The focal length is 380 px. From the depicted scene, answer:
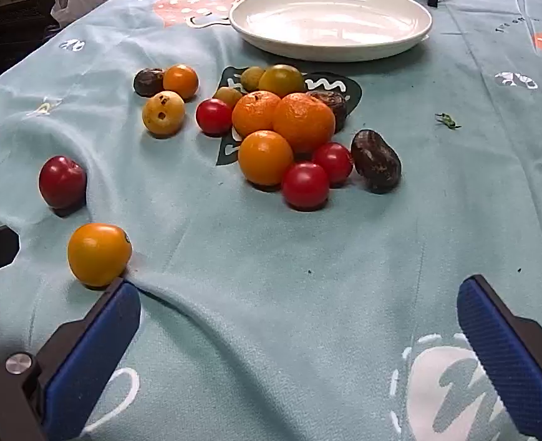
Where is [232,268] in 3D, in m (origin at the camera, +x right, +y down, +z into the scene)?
(-0.023, 0.029, 0.228)

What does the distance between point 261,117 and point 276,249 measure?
111 millimetres

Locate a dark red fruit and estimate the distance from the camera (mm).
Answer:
[62,180], 251 mm

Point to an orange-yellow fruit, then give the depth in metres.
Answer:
(99, 255), 0.206 metres

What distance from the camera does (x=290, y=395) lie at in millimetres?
151

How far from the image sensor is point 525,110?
30.0 centimetres

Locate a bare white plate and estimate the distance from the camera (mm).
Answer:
(329,22), 460 mm

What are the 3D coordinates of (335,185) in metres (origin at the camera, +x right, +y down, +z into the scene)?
(0.046, -0.024, 0.267)

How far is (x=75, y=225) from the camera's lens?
0.26 meters

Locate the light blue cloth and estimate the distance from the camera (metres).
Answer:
(525,170), 0.252 metres

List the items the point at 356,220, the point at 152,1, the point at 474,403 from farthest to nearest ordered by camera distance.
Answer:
the point at 152,1, the point at 356,220, the point at 474,403

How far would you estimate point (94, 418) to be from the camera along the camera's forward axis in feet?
0.51

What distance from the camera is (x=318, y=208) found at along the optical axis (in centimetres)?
25.4

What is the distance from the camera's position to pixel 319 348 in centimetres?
17.8

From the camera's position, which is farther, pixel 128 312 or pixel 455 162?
pixel 455 162

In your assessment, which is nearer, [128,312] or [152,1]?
[128,312]

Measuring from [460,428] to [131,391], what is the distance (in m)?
0.15

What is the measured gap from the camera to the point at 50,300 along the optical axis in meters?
0.20

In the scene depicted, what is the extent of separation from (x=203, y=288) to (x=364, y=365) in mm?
99

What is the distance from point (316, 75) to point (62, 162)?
0.848ft

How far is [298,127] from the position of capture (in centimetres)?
26.1
